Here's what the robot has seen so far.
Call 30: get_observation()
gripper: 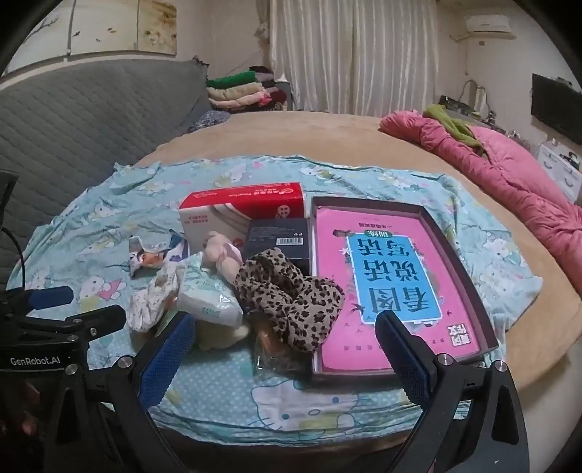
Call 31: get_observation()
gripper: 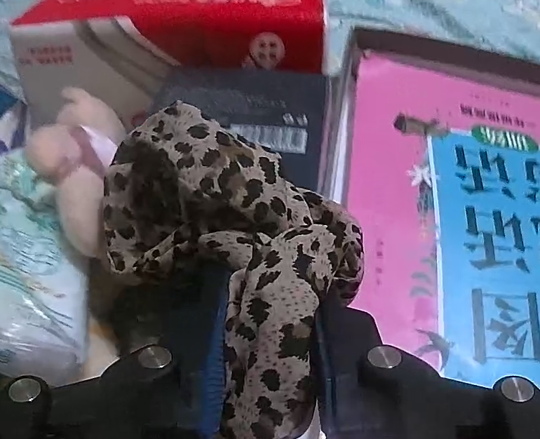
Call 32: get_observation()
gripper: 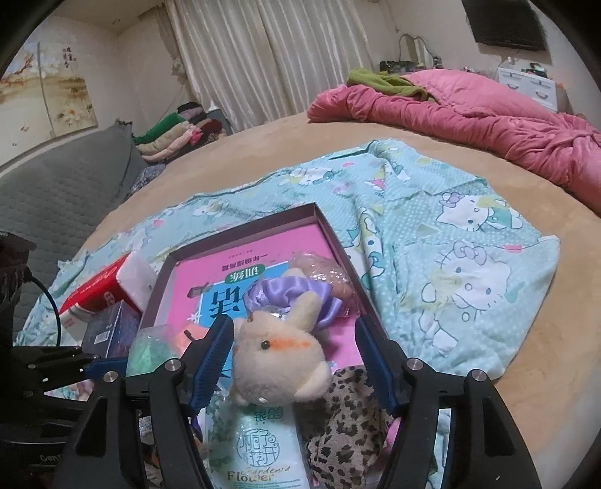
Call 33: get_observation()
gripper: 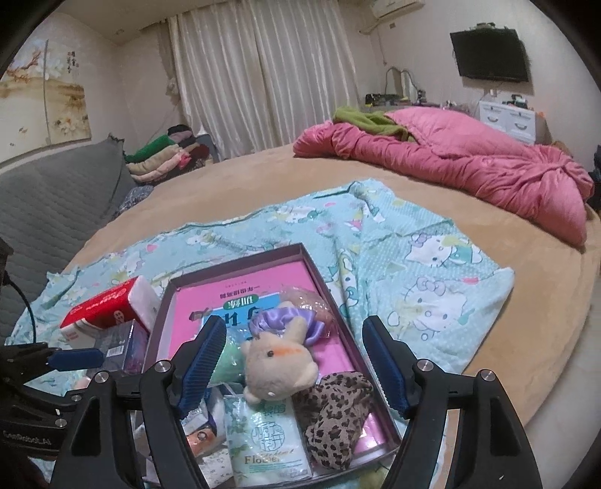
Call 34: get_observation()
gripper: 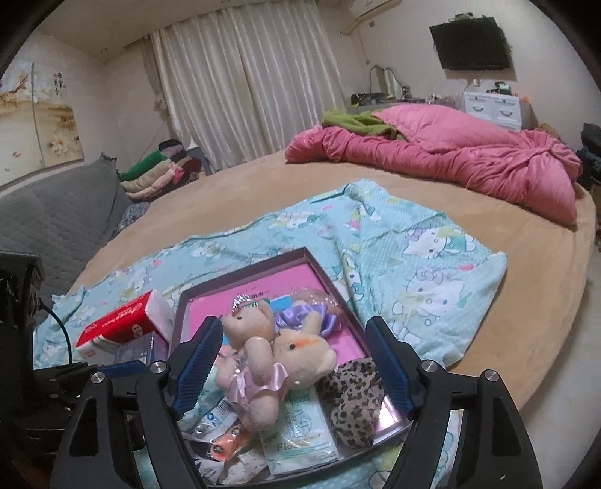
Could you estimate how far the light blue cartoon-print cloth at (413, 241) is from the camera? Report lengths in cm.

35.4 cm

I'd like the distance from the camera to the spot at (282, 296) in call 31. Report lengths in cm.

9.3 cm

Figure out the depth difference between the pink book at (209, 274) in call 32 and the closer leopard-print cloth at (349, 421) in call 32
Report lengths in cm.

18.7 cm

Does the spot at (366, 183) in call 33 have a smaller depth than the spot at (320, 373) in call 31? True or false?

False

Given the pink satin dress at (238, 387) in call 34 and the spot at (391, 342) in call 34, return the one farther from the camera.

The pink satin dress at (238, 387) in call 34

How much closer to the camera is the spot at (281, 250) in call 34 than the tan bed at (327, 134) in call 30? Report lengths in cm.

44.8 cm

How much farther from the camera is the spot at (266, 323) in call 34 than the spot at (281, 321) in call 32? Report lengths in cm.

5.4 cm

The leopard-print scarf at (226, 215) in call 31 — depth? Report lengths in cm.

11.5 cm

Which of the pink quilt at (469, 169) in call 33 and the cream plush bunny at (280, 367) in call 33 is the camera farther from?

The pink quilt

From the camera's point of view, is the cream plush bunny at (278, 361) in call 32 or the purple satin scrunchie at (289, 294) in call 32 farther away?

The purple satin scrunchie

